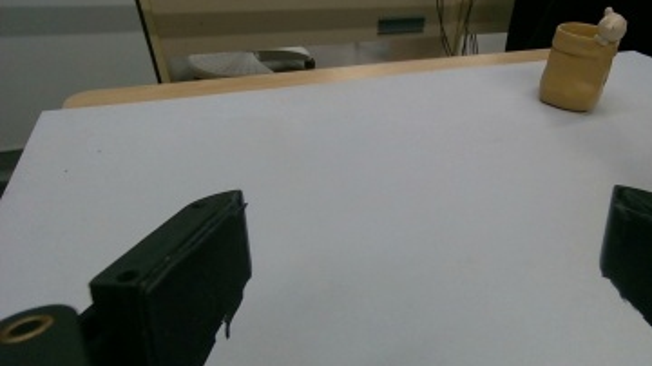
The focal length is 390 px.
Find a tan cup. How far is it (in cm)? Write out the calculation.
Pixel: (576, 66)
Endpoints: (560, 107), (593, 24)
Size in pixels = √((593 − 560)² + (107 − 24)²) = 89 px
Physical size ≈ 10.2 cm
Distance = focal length × physical size / size in pixels = 390 × 10.2 / 89 = 44.7 cm
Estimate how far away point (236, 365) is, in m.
0.181
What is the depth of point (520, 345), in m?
0.199
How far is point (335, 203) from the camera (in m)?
0.280
